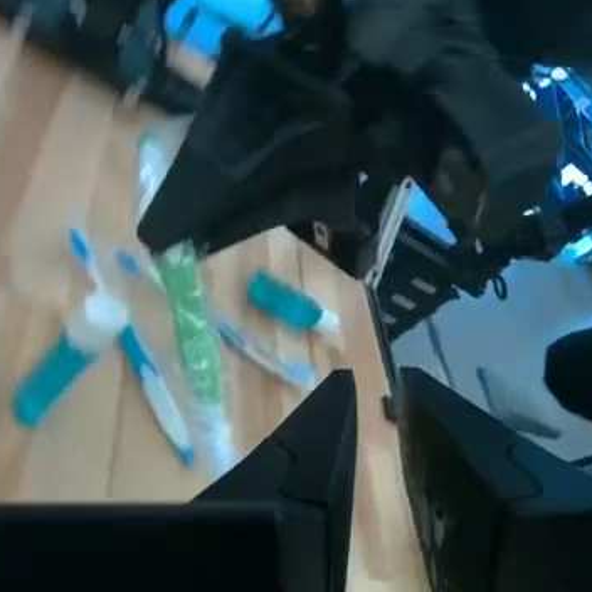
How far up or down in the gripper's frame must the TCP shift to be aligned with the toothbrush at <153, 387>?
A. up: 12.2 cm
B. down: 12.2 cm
B

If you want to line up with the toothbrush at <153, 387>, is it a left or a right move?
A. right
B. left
B

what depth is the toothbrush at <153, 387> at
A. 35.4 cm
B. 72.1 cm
A

